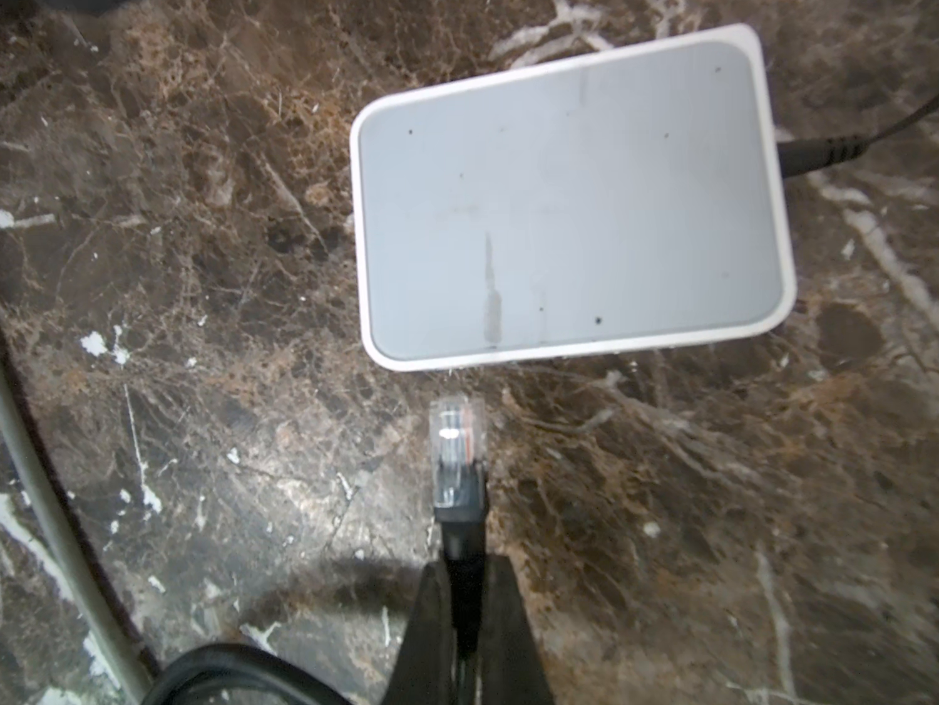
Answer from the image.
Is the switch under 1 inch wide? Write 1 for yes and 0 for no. 0
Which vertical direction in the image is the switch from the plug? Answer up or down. up
